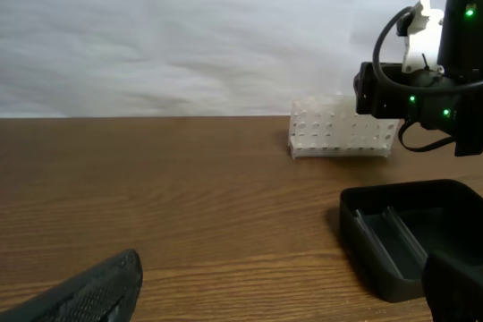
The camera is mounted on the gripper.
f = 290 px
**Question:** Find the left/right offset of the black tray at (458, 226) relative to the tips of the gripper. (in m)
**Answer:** right by 0.217

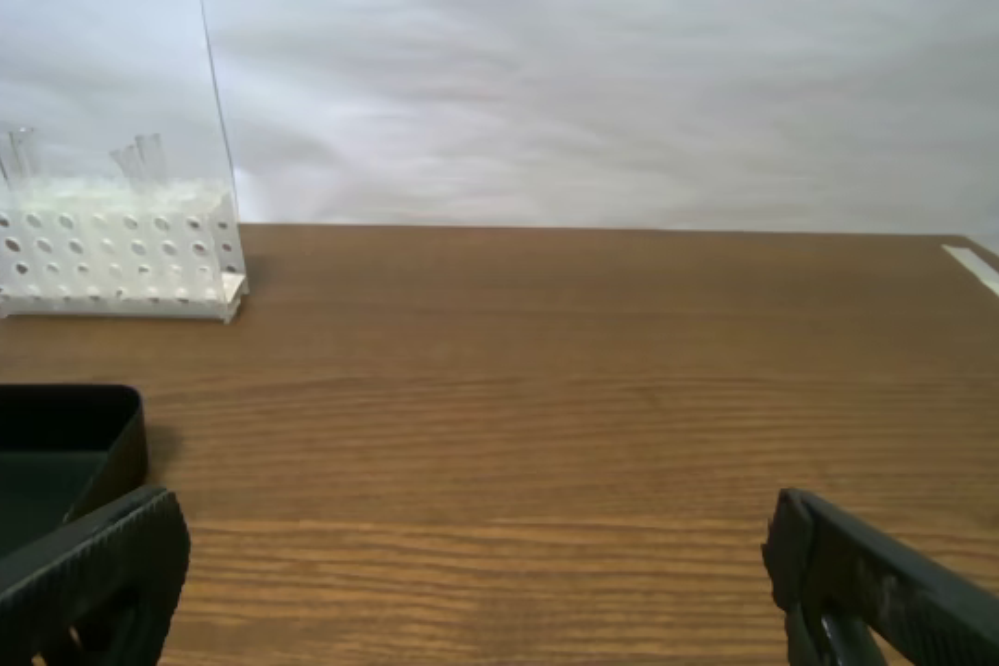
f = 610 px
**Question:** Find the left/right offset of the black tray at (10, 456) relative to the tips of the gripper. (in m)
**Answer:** left by 0.264

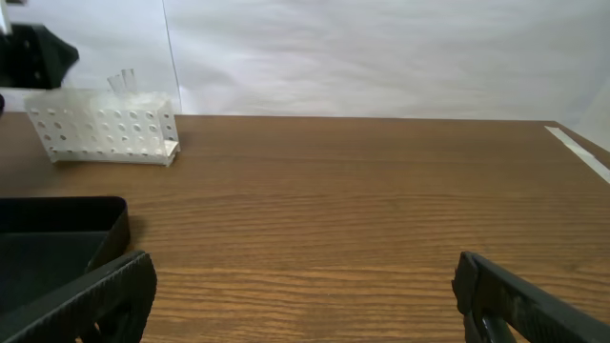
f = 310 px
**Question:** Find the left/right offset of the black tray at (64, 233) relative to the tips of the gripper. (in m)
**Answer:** left by 0.265

